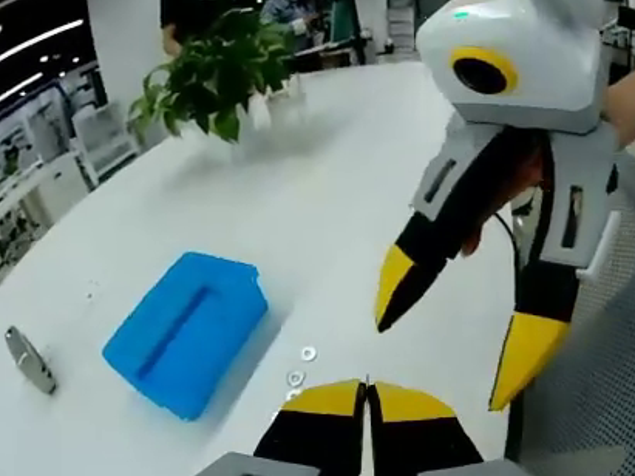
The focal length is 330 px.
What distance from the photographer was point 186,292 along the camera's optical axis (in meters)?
0.37

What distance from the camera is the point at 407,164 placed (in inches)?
21.14

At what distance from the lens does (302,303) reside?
0.34 meters

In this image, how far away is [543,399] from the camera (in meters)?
0.19

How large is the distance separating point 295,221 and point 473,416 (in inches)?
13.60

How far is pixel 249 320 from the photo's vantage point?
0.32 metres

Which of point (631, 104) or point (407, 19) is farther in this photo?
point (407, 19)

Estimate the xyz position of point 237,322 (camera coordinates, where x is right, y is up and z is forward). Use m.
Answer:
(-0.080, -0.082, 0.305)

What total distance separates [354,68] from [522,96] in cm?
162.0

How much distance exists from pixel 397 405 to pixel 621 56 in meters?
5.16

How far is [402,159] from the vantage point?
1.812 ft

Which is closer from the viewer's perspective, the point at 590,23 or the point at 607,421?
the point at 590,23

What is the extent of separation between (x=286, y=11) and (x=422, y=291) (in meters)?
2.58

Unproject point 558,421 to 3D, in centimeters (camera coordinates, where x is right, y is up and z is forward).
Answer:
(17.2, -14.4, 16.6)

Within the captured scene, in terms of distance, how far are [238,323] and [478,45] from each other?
0.30 m

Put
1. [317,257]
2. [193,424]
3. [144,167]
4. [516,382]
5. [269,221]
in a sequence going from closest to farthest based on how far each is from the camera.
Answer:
[516,382] → [193,424] → [317,257] → [269,221] → [144,167]

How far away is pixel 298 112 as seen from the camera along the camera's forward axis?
0.62 metres

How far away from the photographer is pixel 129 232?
0.58 meters

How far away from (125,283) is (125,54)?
3.17m

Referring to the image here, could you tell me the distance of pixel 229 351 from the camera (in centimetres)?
29.8

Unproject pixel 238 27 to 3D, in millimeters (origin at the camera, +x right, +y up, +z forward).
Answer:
(-184, 435, 569)

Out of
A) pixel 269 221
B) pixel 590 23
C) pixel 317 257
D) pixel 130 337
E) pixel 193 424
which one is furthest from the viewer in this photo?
pixel 269 221
